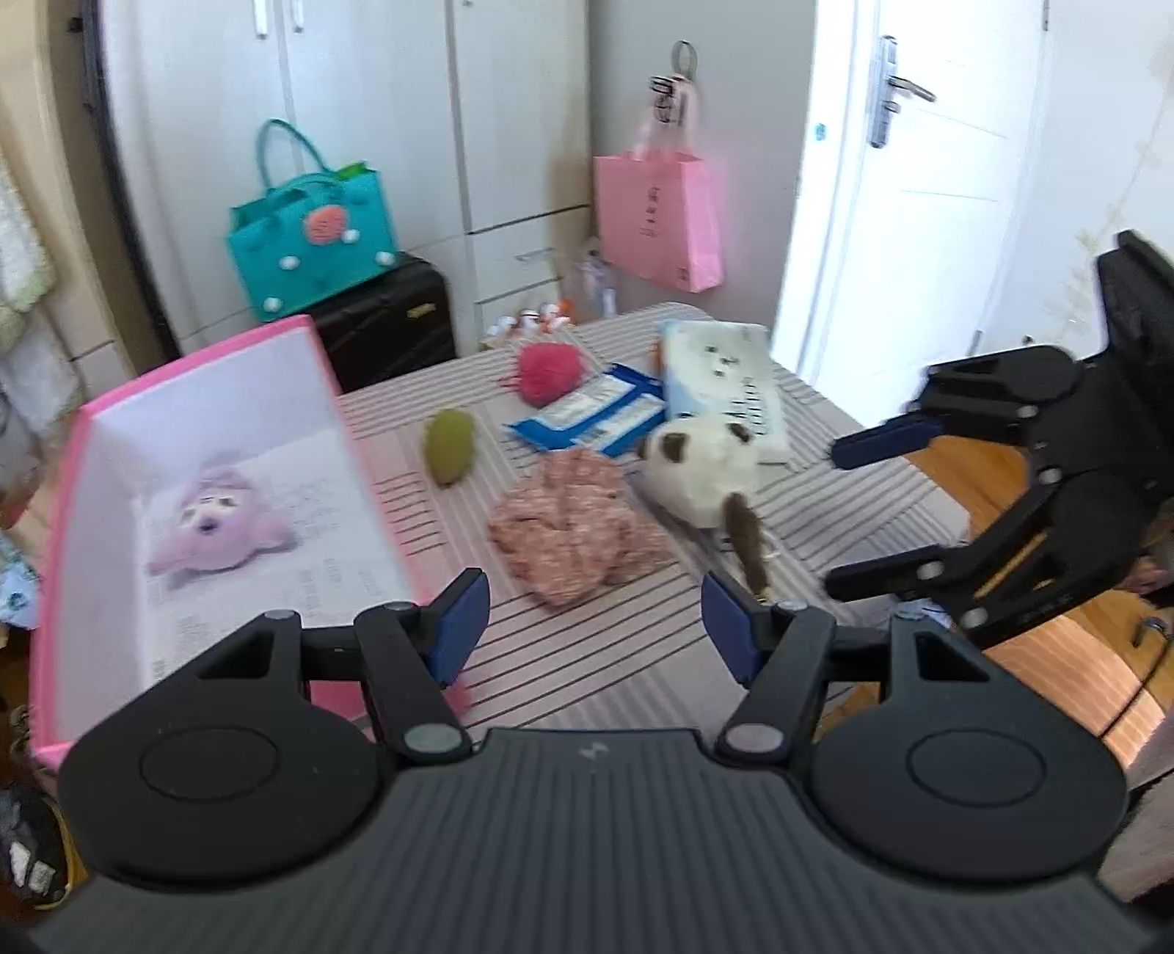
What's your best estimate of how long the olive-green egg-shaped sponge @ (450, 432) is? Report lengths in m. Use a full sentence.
The span of the olive-green egg-shaped sponge @ (450, 432) along its longest direction is 0.055 m.
